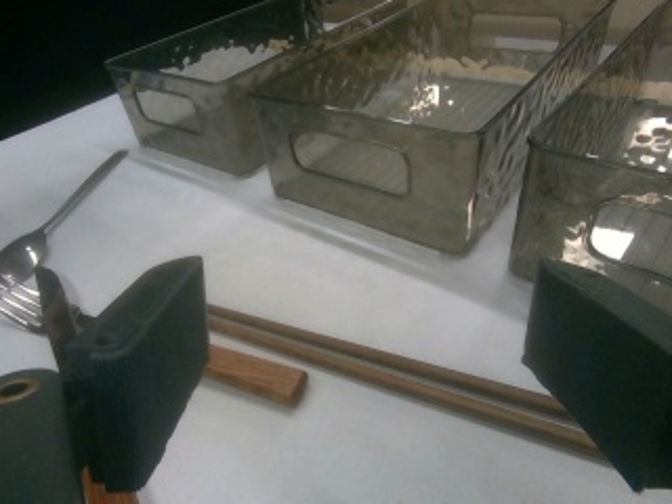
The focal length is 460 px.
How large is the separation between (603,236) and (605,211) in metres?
0.013

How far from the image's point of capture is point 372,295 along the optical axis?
247mm

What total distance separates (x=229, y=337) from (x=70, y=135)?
14.07 inches

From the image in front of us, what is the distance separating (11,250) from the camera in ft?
1.026

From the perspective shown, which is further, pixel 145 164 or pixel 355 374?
pixel 145 164

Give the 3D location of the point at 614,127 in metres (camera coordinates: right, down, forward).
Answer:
(0.205, -0.092, 0.339)

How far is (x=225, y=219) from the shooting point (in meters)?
0.318

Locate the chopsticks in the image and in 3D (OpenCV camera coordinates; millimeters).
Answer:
[385, 364], at (23, 52, 211)

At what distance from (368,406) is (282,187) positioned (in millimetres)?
175

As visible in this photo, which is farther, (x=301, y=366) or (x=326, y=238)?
(x=326, y=238)

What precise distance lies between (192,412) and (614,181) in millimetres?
201

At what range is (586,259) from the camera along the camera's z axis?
0.681 feet

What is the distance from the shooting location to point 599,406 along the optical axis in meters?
0.078

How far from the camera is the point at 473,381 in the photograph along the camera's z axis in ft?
0.643

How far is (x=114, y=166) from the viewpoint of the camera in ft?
1.307

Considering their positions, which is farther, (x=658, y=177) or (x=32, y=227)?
(x=32, y=227)

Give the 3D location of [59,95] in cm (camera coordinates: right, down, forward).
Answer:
(-44.4, -25.2, 71.9)

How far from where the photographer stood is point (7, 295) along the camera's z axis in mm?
277
